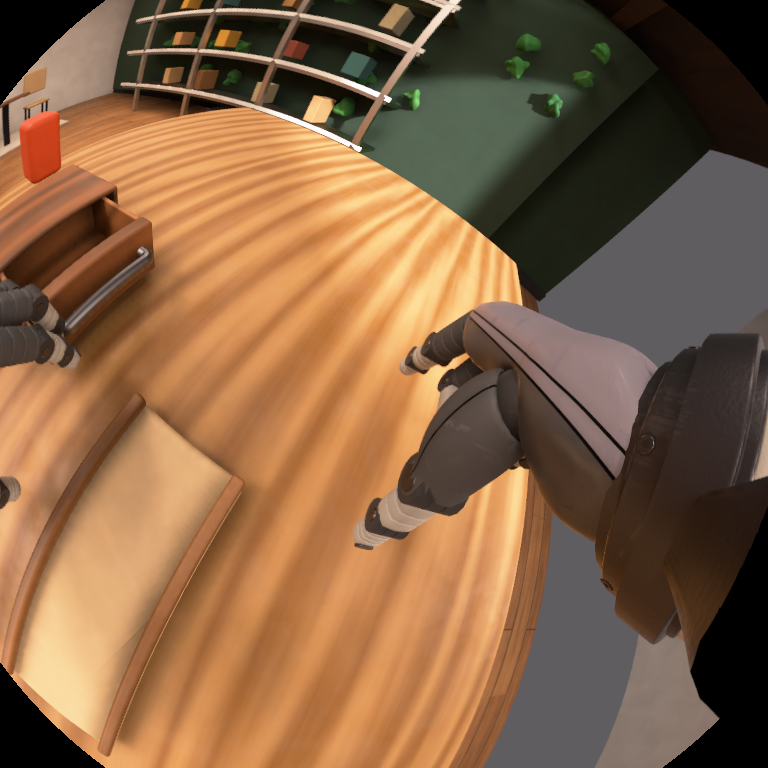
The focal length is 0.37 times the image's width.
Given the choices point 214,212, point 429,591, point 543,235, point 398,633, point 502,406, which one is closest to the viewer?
point 502,406

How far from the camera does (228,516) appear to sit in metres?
0.16

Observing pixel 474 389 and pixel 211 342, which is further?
pixel 211 342

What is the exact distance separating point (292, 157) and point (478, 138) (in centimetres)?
231.3

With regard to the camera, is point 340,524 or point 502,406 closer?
point 502,406

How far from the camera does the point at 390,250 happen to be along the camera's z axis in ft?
1.33

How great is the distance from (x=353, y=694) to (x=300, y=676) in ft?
0.16

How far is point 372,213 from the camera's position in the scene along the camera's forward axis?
1.457 ft

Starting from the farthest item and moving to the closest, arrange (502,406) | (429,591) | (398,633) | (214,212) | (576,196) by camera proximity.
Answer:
(576,196) → (214,212) → (429,591) → (398,633) → (502,406)

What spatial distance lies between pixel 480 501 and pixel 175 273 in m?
0.39

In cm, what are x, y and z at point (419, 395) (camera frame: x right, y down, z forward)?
(3.7, 1.2, 29.6)

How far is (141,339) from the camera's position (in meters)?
0.18

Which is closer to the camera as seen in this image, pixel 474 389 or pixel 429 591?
pixel 474 389

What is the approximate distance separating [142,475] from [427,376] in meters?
0.28

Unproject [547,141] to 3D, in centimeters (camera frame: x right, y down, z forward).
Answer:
(138.0, -204.7, 150.6)

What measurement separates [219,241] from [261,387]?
0.627 ft

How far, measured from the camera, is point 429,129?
178.2 centimetres

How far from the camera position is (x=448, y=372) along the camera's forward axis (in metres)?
0.17

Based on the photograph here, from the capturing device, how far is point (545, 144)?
1535 millimetres

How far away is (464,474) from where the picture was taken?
0.08 meters

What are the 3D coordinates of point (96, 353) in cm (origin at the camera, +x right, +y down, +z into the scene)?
(-23.6, -2.5, 14.9)

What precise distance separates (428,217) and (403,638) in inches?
27.75

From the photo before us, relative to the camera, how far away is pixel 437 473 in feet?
0.28
